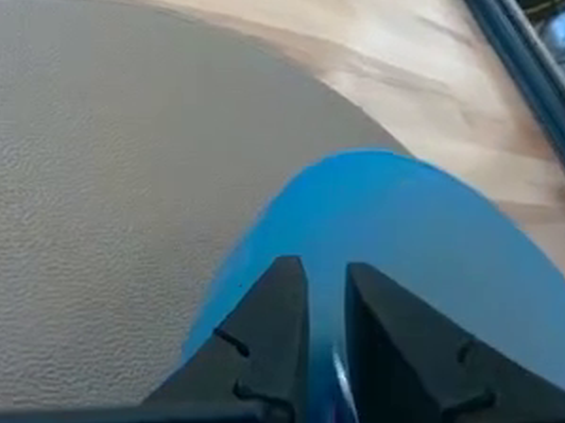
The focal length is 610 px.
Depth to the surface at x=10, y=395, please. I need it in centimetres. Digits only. 14.7
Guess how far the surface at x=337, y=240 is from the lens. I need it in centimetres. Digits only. 14.9
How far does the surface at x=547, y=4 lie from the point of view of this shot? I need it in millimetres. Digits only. 4283
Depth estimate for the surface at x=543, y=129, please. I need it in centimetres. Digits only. 54.0
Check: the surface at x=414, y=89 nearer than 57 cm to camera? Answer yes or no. Yes.
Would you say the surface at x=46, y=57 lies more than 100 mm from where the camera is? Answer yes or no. Yes.
